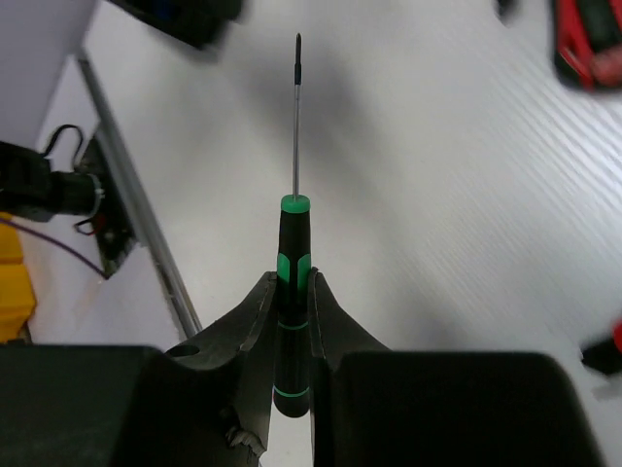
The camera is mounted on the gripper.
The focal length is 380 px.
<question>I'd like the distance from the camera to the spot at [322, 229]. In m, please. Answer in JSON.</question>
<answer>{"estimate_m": 0.323}</answer>
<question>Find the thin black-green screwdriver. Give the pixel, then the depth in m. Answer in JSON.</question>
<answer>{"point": [293, 233], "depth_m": 0.129}</answer>
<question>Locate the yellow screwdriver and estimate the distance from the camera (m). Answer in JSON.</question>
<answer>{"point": null, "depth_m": null}</answer>
